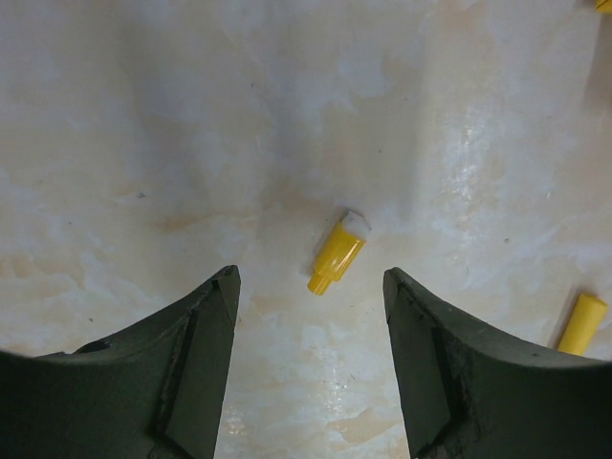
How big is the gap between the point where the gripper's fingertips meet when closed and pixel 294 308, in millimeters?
47

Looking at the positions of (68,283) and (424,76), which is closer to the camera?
(424,76)

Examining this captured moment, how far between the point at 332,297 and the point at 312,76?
0.104 meters

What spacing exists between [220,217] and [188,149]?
32mm

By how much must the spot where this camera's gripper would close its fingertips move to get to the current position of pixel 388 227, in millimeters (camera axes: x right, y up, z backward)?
(35, 21, -23)

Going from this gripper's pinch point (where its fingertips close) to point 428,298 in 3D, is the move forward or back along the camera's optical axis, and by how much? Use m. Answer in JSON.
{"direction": "back", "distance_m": 0.041}

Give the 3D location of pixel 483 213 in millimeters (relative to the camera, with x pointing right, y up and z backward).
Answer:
(79, 8, -171)

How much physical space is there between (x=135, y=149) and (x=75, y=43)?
4.2 centimetres

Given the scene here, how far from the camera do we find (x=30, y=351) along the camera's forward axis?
0.197 m

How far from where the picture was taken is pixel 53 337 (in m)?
0.193

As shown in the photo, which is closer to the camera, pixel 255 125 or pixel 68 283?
pixel 255 125

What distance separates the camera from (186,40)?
0.136m

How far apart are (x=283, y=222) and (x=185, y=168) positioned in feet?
0.156

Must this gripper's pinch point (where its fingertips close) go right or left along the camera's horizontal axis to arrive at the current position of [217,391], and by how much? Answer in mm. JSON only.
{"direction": "left", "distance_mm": 30}

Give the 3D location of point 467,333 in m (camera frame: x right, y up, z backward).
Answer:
(0.035, -0.023, -0.084)

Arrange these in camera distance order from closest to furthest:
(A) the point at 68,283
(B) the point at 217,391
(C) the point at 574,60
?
(B) the point at 217,391 < (C) the point at 574,60 < (A) the point at 68,283

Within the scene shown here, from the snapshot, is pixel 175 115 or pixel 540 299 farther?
pixel 540 299

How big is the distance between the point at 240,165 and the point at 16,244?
0.365 ft

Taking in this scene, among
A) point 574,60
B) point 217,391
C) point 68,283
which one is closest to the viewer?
point 217,391

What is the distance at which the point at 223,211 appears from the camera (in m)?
0.166

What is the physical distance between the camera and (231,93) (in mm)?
145

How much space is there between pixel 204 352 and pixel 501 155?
5.54 inches

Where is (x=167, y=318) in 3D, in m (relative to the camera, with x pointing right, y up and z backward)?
(-0.036, -0.022, -0.093)

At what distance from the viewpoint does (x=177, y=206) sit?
16.4 centimetres

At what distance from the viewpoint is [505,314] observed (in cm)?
19.7

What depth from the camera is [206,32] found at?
0.135m

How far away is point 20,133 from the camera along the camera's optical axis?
0.149 metres
